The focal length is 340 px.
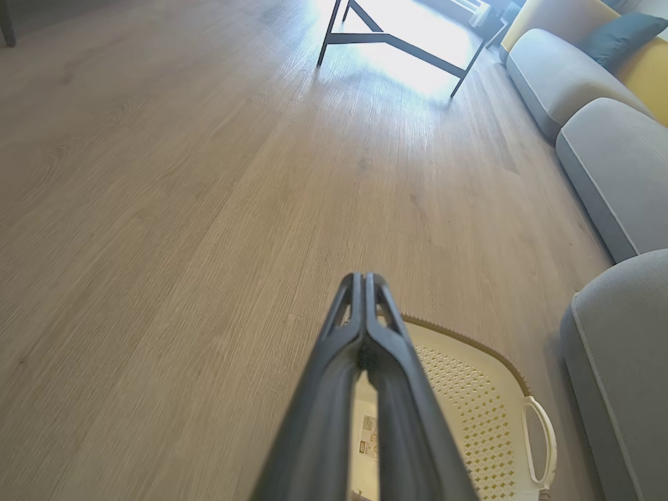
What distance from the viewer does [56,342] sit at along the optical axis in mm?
486

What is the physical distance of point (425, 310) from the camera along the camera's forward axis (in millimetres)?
697

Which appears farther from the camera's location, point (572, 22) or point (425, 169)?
point (572, 22)

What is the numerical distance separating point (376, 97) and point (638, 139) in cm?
97.4

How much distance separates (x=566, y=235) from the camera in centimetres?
109.3

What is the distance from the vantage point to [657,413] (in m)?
0.45

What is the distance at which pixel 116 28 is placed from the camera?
1002 millimetres

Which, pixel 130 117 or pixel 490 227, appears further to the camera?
pixel 490 227

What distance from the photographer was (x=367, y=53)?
1537 mm

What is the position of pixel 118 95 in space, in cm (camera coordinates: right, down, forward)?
(-50.1, -36.2, 82.8)

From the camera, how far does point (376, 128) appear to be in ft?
3.67

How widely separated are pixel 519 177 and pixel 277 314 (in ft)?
3.67

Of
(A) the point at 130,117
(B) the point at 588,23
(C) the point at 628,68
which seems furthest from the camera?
(B) the point at 588,23

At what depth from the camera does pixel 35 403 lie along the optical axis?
0.43 meters

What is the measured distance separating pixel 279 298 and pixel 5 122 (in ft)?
2.06

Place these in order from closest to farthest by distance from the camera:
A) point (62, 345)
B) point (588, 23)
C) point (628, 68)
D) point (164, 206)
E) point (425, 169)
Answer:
point (62, 345)
point (164, 206)
point (425, 169)
point (628, 68)
point (588, 23)

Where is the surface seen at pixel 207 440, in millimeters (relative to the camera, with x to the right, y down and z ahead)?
(-162, 244, 460)

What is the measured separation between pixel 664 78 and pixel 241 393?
2483mm

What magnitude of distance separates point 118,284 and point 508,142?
60.05 inches

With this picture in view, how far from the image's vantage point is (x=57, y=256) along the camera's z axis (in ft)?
1.84

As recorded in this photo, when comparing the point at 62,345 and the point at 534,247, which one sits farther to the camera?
the point at 534,247

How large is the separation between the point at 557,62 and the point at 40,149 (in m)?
2.21

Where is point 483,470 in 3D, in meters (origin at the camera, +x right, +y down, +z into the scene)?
(0.213, 0.314, 0.466)
